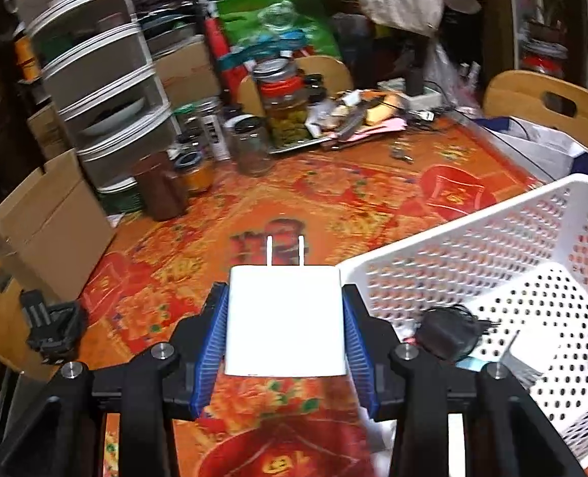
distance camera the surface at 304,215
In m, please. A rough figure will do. 0.50 m
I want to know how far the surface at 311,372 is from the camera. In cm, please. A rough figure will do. 10 cm
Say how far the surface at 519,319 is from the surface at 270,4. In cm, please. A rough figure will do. 113 cm
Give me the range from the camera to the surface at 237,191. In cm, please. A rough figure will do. 59 cm
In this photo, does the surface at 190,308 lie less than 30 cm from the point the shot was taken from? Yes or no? No
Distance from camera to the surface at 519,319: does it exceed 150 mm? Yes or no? Yes
